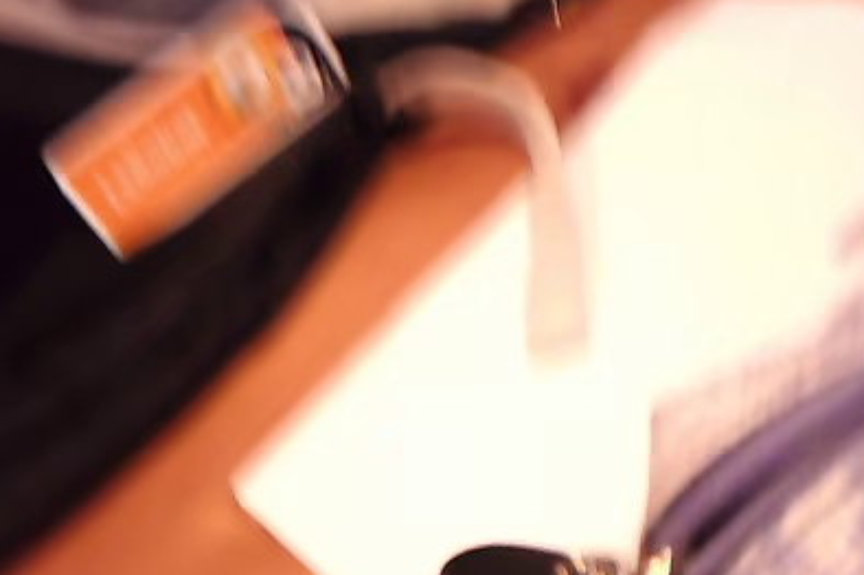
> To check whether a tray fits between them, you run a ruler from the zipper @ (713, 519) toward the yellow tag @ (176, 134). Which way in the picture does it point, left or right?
left
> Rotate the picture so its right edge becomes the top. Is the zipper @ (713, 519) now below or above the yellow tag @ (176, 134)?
above
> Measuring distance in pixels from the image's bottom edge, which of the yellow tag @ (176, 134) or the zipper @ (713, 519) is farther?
the yellow tag
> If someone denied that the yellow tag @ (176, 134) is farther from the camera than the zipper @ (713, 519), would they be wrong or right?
wrong
